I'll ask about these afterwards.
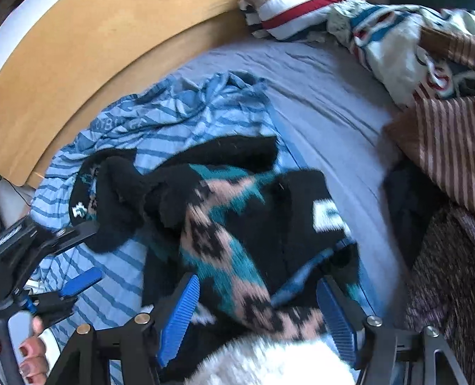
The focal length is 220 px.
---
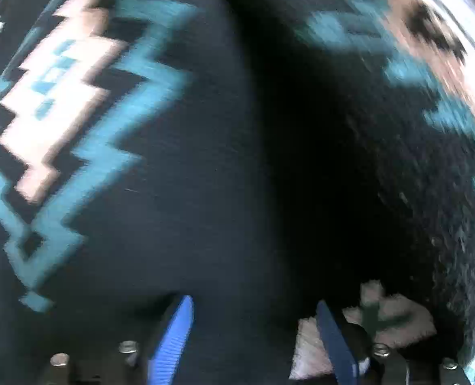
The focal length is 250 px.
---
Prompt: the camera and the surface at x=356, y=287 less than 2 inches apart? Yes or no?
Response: No

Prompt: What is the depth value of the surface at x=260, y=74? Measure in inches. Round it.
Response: 4 inches

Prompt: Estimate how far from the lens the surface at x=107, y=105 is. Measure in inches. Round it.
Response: 4 inches

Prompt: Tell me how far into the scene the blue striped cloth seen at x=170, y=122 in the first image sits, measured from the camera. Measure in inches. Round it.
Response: 17 inches

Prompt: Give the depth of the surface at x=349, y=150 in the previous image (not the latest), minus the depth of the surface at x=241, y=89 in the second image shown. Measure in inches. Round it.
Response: 7 inches

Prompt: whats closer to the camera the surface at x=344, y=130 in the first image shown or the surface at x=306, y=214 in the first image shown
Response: The surface at x=306, y=214 in the first image shown

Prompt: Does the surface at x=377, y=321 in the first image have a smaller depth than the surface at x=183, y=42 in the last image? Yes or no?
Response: Yes

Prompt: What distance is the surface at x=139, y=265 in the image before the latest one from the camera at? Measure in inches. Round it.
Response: 13 inches

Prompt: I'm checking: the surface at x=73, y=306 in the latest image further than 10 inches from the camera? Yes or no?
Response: No

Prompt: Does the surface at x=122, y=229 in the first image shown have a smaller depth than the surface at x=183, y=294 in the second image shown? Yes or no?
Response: No

